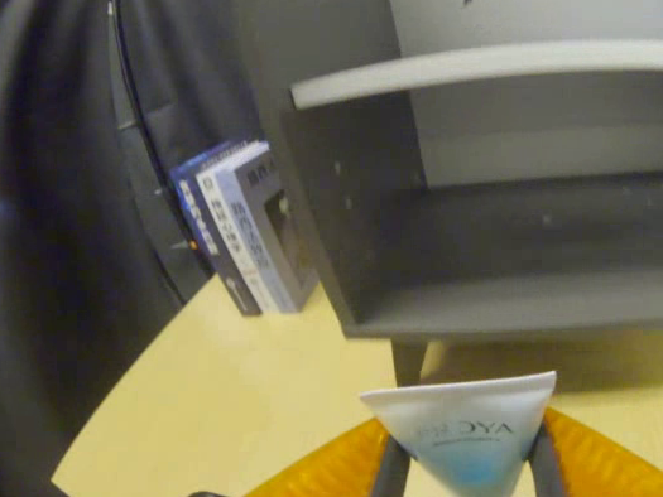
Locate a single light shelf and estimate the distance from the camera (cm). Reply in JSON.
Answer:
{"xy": [537, 66], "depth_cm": 18.7}

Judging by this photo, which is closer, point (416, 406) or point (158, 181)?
point (416, 406)

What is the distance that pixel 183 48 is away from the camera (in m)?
0.729

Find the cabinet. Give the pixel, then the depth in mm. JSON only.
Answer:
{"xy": [537, 292], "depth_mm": 284}

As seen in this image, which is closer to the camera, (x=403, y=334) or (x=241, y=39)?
(x=241, y=39)

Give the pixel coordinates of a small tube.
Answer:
(469,435)

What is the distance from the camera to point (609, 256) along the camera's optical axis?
0.936ft

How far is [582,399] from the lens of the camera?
301 millimetres

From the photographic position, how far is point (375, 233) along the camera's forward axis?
380 mm

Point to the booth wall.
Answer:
(18, 163)

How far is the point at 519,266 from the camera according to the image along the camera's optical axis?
32.0 cm

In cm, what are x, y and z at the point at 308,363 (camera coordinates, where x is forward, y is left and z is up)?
(48.9, 3.4, -15.8)

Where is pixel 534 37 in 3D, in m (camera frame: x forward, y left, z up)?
(0.370, -0.206, 0.281)

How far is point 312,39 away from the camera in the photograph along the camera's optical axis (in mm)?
279

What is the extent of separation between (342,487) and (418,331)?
0.213 m

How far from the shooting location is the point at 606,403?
28.5 centimetres

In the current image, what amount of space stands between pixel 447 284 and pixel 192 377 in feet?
1.322

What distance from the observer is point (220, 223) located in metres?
0.561

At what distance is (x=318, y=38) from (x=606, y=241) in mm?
315

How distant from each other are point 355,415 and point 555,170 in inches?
16.01
